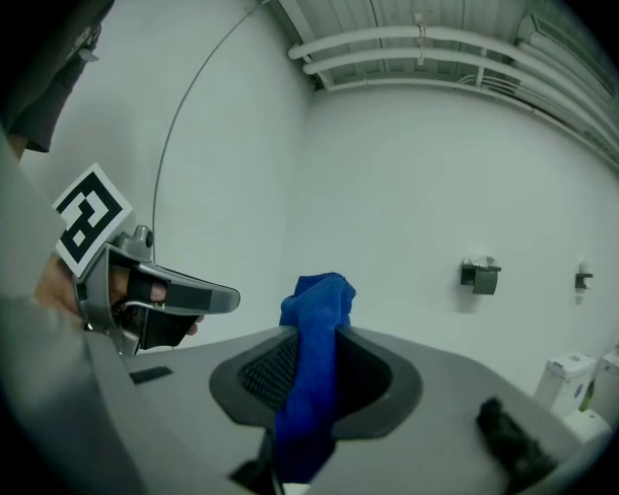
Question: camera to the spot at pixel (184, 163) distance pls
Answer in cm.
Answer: 44.1 cm.

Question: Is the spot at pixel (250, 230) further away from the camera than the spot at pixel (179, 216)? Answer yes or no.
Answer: Yes.

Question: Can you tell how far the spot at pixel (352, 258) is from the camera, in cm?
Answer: 79.5 cm.

